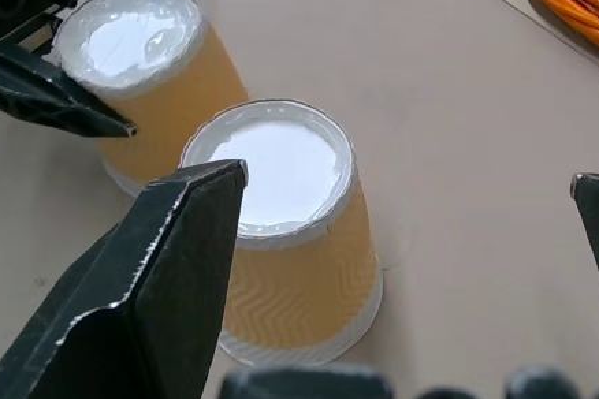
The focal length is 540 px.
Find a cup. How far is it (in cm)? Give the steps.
Location: (142, 47)
Opposite edges: (104, 101), (218, 37)
Size in pixels = √((218 − 104)² + (101 − 37)²) = 131 px
Actual size ≈ 4.8 cm
Distance = focal length × actual size ÷ size in pixels = 540 × 4.8 ÷ 131 = 19.8 cm
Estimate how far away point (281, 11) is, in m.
0.349
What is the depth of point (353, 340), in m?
0.210
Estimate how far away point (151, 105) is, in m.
0.194
